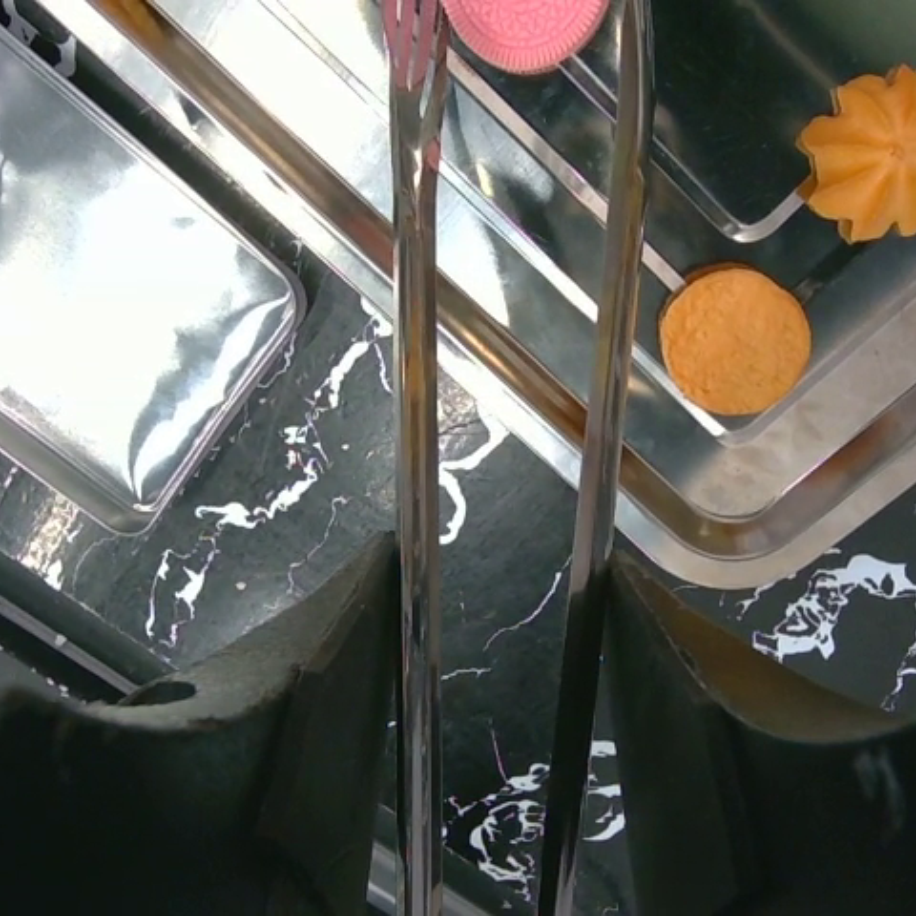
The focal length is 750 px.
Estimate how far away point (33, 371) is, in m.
0.257
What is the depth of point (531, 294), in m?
0.228
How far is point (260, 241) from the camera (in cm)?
23.1
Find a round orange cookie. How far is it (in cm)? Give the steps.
Position in the image: (735, 340)
Edges: (678, 290), (788, 390)
Apparent size = √((788 − 678)² + (390 − 290)²) = 149 px
True size ≈ 4.4 cm
Depth = focal length × true size / apparent size = 750 × 4.4 / 149 = 22.1 cm
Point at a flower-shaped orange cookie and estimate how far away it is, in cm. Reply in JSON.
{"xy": [886, 149], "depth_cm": 19.1}
